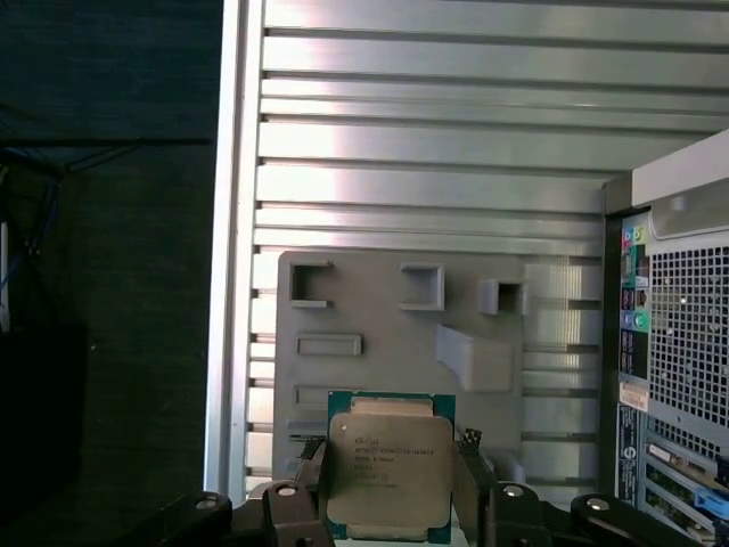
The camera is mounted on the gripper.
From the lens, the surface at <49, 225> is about 125 centimeters away.
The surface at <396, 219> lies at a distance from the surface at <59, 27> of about 142 centimeters.
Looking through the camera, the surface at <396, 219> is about 41 centimeters away.
